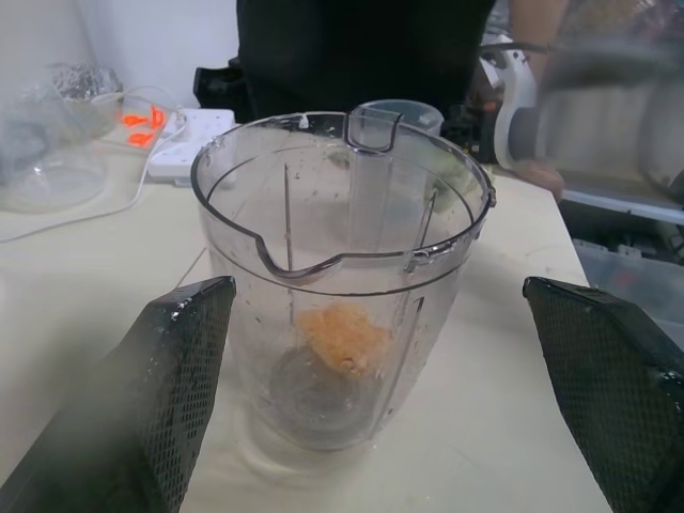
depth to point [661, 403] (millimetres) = 58
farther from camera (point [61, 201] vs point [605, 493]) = point [61, 201]
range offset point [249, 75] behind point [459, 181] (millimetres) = 541
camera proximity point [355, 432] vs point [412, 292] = point [412, 292]
